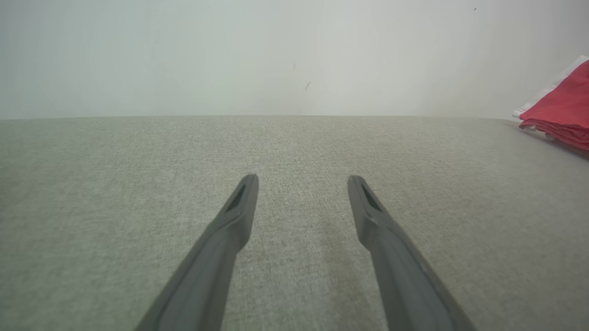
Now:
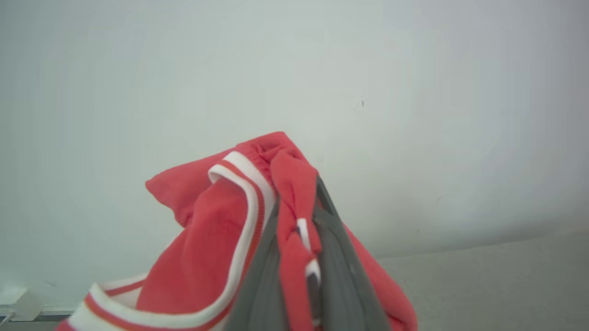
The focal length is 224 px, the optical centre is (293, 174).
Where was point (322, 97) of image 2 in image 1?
out of view
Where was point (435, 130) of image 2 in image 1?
out of view
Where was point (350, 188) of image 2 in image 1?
[212, 28]
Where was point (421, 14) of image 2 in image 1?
out of view
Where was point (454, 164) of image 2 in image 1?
[336, 23]
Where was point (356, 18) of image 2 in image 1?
out of view
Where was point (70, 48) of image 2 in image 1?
out of view
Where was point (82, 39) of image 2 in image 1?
out of view
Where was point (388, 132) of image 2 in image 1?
out of view
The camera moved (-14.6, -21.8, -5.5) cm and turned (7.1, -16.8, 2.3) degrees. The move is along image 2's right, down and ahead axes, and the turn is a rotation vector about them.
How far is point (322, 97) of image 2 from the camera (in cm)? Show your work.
Same point in image 1: out of view, so can't triangulate
Estimated depth ≈ 38.8 cm
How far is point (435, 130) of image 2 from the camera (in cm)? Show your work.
Same point in image 1: out of view, so can't triangulate
Estimated depth ≈ 42.7 cm
